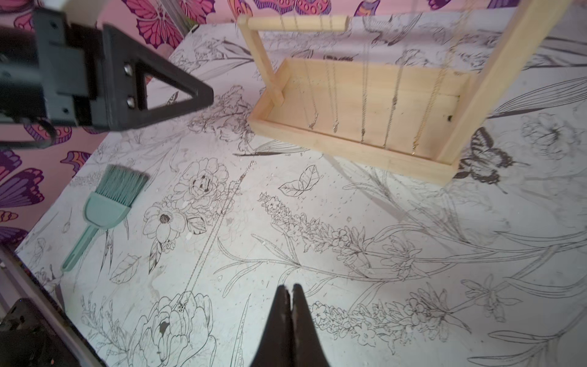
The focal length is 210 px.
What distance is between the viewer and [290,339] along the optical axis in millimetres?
72

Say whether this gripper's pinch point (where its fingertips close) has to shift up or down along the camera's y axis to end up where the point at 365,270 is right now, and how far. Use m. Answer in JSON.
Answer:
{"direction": "down", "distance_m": 0.049}

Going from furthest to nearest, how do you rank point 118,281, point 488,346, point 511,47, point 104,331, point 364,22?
point 364,22 > point 118,281 > point 104,331 > point 488,346 > point 511,47

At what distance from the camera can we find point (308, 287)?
0.253m

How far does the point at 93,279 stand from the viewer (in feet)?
1.134

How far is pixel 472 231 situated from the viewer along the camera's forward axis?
9.14 inches

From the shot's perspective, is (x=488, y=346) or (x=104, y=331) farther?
(x=104, y=331)

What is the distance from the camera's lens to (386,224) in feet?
0.853

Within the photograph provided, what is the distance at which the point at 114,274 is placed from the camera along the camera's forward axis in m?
0.339

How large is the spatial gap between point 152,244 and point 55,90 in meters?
0.278

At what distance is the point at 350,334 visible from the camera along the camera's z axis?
0.732 ft

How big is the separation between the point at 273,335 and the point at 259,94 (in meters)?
0.426

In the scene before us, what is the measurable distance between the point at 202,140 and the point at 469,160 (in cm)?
43.8

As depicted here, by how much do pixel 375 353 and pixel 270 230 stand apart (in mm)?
175

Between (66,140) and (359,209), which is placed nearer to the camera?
(359,209)

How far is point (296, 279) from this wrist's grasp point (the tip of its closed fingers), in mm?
179

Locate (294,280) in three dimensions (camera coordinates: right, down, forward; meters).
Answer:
(0.009, 0.119, 0.261)

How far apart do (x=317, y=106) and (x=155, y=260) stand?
0.361 m

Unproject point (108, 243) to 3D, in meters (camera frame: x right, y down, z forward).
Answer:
(-0.321, 0.107, 0.370)

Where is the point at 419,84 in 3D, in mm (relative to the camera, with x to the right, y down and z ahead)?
(204, -137, 318)

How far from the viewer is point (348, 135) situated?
0.328 meters

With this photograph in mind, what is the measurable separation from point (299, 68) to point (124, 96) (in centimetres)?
32.1

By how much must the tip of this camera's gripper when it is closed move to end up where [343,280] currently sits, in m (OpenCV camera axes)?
(0.065, 0.062, 0.151)

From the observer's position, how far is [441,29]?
37.2 cm

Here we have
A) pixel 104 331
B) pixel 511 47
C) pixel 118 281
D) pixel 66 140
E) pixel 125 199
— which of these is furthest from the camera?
pixel 66 140

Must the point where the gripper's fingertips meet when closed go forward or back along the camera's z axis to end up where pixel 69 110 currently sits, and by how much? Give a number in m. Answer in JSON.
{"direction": "forward", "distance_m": 0.037}

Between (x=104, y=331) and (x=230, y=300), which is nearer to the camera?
(x=230, y=300)
